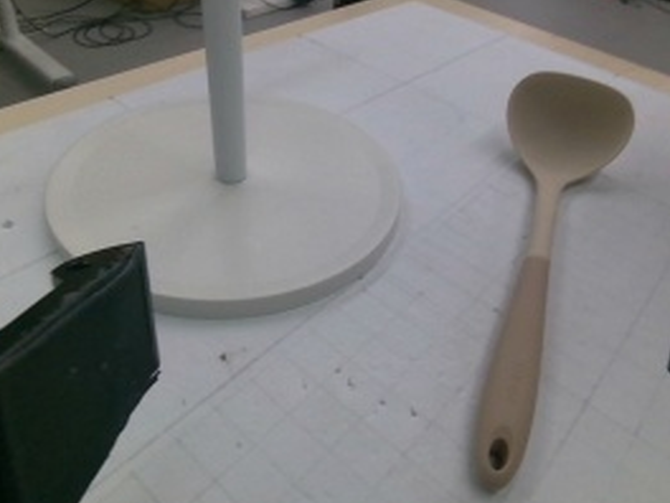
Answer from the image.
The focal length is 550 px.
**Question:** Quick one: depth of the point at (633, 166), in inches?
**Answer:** It's roughly 16.2 inches from the lens.

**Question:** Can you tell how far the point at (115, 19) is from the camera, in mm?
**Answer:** Around 2102 millimetres.

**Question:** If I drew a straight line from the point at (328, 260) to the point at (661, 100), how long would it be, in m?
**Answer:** Around 0.404 metres, point to point.

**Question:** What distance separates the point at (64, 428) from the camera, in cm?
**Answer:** The camera is 6.6 centimetres from the point at (64, 428).

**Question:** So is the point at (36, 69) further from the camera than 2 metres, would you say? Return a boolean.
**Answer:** False

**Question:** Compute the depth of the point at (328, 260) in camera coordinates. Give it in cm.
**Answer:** About 29.4 centimetres.

